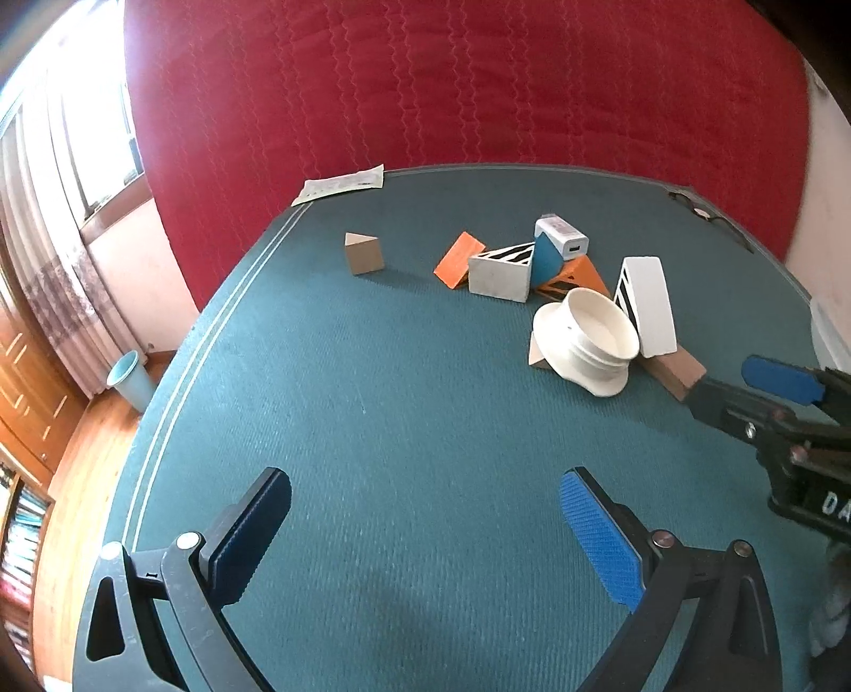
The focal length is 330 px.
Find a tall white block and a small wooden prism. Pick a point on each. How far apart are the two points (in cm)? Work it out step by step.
Tall white block: at (647, 306), depth ≈ 15.0 cm
Small wooden prism: at (365, 253), depth ≈ 26.8 cm
Difference across the image ≈ 18.7 cm
Depth difference = 26.8 - 15.0 = 11.8 cm
Distance = √(difference across the image² + depth difference²) = √(18.7² + 11.8²) = 22.1 cm
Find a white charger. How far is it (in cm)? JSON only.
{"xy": [561, 240], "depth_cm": 22.9}
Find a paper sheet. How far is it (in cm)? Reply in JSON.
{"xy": [341, 184], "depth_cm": 47.7}
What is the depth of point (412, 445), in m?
0.165
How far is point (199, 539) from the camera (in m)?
0.062
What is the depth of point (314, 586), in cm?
11.8
